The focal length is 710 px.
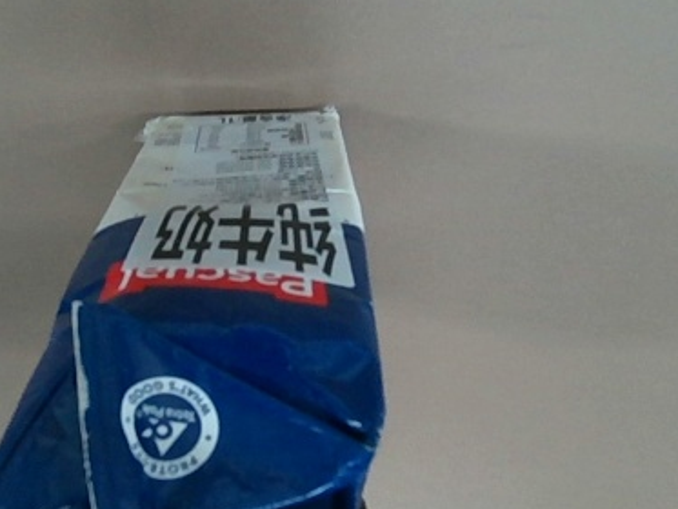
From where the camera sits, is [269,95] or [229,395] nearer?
[229,395]

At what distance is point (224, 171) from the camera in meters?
0.205

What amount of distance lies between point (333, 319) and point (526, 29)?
0.641 ft

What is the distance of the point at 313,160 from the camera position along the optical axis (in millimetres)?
218

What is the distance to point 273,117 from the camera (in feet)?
0.906

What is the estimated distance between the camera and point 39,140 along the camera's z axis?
0.286 meters

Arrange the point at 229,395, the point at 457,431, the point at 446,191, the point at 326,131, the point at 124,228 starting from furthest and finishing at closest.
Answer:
the point at 457,431, the point at 446,191, the point at 326,131, the point at 124,228, the point at 229,395

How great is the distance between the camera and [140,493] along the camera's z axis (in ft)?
0.347

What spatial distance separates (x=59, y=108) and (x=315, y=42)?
0.355ft

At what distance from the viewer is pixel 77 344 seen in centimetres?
11.3

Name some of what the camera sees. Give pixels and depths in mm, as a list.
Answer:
- milk (224, 360): 114 mm

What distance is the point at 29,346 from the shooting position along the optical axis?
330 millimetres

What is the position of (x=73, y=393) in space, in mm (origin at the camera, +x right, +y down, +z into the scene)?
(-44, 23, 112)

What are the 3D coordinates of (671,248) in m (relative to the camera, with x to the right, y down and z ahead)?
(0.145, -0.003, 0.325)

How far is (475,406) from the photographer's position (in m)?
0.358

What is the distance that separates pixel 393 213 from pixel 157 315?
0.662ft

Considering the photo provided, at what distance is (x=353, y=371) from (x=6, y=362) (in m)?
0.275

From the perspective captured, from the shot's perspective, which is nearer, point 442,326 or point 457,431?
point 442,326
